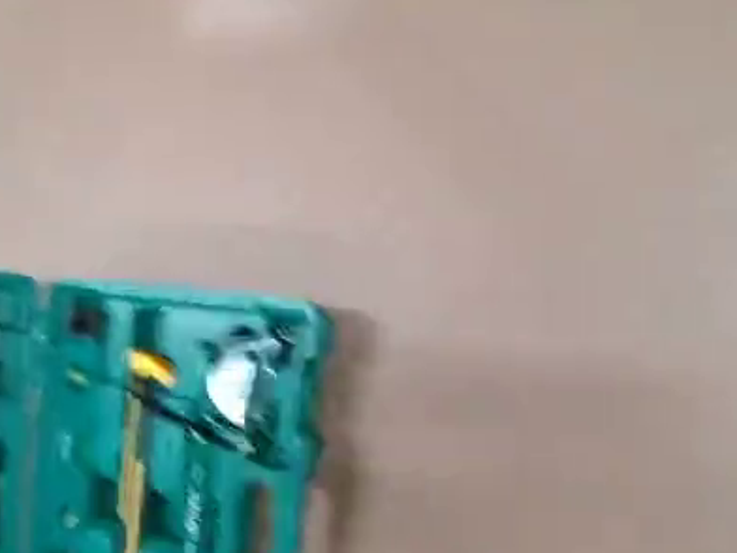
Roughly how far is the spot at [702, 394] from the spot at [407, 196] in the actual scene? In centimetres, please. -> 21.4 cm
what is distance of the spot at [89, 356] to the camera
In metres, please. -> 0.558 m
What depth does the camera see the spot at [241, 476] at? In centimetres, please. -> 48.0 cm
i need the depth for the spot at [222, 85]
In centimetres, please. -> 56.5 cm
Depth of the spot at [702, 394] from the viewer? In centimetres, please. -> 41.1 cm
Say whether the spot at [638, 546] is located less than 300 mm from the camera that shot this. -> No
